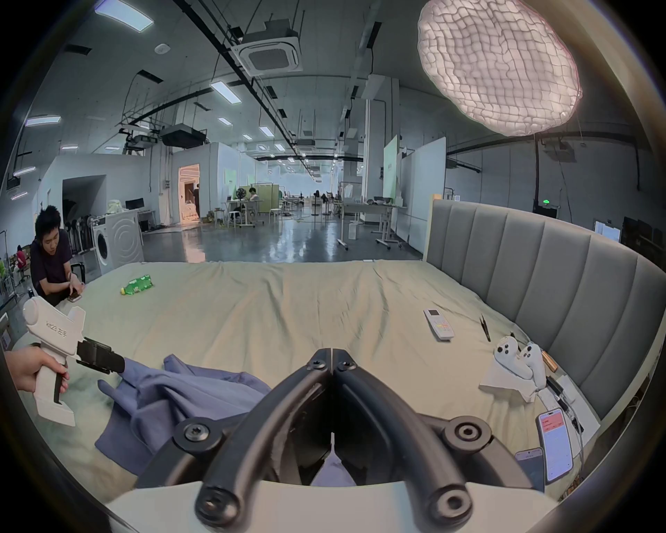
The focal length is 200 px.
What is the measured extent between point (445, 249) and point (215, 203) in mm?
7219

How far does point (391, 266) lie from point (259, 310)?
0.66m

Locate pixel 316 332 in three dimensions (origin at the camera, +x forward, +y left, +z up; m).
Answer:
(0.473, 0.041, -0.163)

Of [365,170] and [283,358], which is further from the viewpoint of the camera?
[365,170]

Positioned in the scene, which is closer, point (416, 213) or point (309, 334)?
point (309, 334)

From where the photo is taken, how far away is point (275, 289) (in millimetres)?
685

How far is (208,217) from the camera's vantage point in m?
5.87

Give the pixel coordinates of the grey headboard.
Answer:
(540,269)

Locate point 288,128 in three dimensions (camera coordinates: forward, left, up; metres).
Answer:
(6.442, 1.779, 5.472)

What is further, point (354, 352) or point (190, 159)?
point (190, 159)

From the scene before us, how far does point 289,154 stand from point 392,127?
3.92 m

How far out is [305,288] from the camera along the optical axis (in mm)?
698

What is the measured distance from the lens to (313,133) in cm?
666.9

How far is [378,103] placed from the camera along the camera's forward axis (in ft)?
15.14

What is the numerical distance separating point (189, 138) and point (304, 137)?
438.3 centimetres

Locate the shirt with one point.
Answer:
(187,389)

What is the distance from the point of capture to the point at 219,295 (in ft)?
2.01

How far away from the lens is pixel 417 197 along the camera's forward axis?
301.4 centimetres

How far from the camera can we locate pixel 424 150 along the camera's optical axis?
8.581 ft
